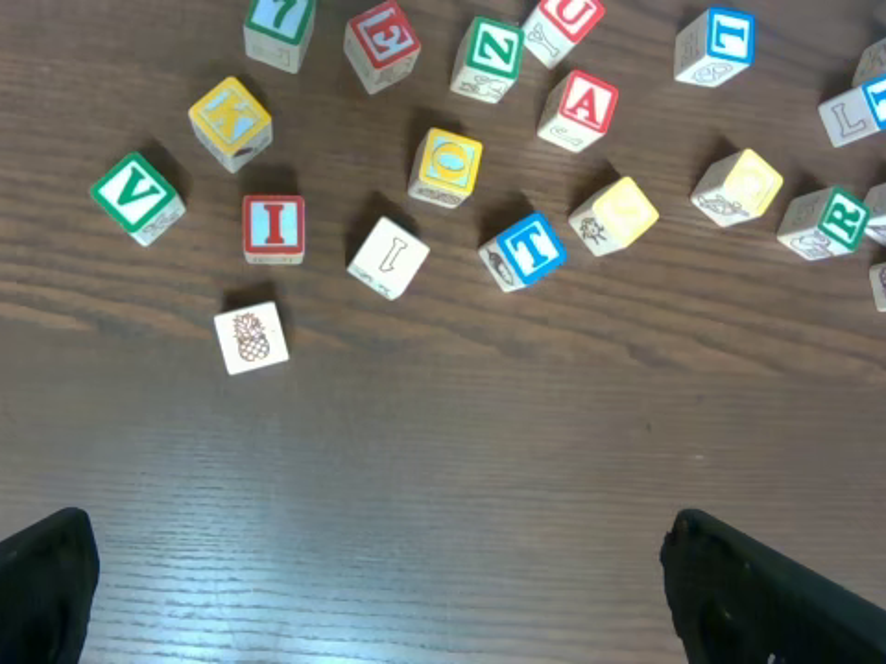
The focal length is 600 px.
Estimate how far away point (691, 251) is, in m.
0.368
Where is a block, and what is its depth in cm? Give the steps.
Pixel: (229, 117)
Edges: (206, 148), (257, 102)
Span in the image = √((257 − 206)² + (148 − 102)²) = 69 px
Physical span ≈ 3.4 cm
Distance from the camera = focal length × physical span / span in the image = 600 × 3.4 / 69 = 29.6 cm
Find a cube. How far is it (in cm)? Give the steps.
Pixel: (615, 214)
Edges: (584, 241), (642, 196)
Span in the image = √((642 − 584)² + (241 − 196)²) = 73 px
Physical span ≈ 3.9 cm
Distance from the camera = focal length × physical span / span in the image = 600 × 3.9 / 73 = 32.1 cm
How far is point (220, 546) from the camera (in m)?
0.315
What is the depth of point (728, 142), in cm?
37.6
